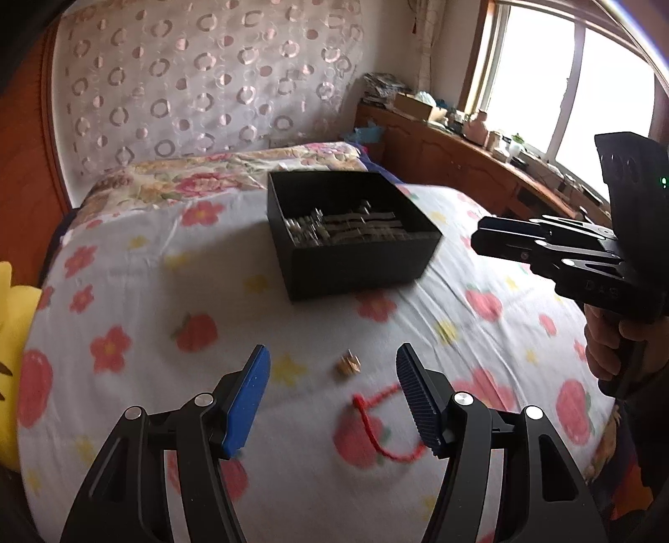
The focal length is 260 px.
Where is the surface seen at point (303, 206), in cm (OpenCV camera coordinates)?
(-3.3, -8.4, 26.5)

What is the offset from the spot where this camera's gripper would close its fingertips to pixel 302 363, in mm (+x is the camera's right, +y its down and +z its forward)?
(-21, 18, 34)

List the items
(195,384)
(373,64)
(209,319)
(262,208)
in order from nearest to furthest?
(195,384) → (209,319) → (262,208) → (373,64)

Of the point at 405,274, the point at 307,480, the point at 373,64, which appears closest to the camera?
the point at 307,480

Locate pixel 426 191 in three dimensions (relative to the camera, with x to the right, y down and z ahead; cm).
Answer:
(15.9, -15.9, 40.2)

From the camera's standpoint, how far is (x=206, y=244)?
23.1 centimetres

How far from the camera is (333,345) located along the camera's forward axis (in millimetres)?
178

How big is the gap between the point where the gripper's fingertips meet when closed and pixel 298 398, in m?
0.046

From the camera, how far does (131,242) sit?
0.216m

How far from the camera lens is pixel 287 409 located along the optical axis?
0.142m

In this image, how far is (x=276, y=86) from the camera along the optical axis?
144.9cm

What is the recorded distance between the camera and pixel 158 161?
3.085ft

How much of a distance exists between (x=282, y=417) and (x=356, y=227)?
0.169m

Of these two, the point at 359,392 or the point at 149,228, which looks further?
the point at 149,228

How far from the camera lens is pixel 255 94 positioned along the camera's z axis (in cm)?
143.3

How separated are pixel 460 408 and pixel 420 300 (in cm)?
16.1

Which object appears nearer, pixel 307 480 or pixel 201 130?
pixel 307 480

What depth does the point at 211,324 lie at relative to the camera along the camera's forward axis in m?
0.173

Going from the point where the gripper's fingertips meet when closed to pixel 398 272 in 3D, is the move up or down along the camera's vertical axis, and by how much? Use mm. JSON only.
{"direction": "up", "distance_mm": 44}

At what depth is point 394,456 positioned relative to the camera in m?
0.127

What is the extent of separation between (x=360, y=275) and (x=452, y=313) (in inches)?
3.76

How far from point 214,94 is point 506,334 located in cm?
201.8

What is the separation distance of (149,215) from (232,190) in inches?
25.71

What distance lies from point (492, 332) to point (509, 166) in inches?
53.43

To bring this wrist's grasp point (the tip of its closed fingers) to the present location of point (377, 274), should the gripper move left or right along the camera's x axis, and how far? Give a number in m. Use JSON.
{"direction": "right", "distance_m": 0.035}

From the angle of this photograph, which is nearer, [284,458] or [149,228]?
[284,458]

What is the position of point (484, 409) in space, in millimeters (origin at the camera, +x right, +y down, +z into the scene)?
(48, 40, 65)
